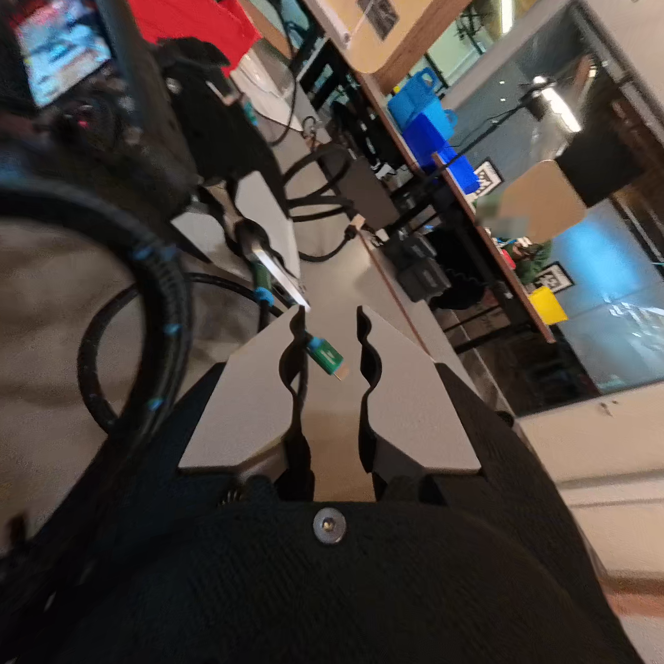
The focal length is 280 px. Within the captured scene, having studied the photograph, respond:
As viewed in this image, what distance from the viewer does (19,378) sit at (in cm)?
14.1

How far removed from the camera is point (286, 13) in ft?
6.426

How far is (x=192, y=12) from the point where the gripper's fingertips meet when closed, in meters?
0.357

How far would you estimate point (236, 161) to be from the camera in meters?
0.166

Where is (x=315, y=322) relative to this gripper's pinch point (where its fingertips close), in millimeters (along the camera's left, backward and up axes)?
(19, -185, -2)

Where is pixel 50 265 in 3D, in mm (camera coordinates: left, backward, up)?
(174, -172, 41)

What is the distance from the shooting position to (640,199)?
107.43 inches

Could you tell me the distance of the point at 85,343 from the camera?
152 millimetres

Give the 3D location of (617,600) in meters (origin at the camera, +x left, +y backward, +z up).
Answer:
(-2.355, -2.295, -2.215)

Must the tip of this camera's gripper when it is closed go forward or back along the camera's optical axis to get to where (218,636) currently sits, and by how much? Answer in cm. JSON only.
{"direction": "back", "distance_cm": 11.5}

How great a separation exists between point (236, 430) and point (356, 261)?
46.5 centimetres

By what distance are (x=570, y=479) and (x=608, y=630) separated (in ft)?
16.086

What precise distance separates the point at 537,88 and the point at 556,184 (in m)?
0.420

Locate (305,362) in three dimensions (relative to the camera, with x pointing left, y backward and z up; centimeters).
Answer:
(2.4, -24.5, -2.7)

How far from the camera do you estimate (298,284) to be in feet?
0.853

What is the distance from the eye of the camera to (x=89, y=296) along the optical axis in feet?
0.589

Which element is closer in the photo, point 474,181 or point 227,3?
point 227,3

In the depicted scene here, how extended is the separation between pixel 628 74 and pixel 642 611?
4.643 metres

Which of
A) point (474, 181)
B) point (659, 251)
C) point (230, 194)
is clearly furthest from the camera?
point (659, 251)

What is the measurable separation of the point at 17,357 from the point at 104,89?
0.146m

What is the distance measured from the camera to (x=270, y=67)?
2.111ft

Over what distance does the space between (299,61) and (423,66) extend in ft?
12.320

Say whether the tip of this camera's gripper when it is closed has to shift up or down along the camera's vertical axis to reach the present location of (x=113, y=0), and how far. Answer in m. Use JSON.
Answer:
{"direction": "up", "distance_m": 0.098}

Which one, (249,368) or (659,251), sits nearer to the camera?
(249,368)

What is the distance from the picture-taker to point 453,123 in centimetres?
207.8

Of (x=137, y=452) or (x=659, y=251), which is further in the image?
(x=659, y=251)

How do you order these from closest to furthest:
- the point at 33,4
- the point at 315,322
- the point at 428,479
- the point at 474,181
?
the point at 428,479
the point at 33,4
the point at 315,322
the point at 474,181
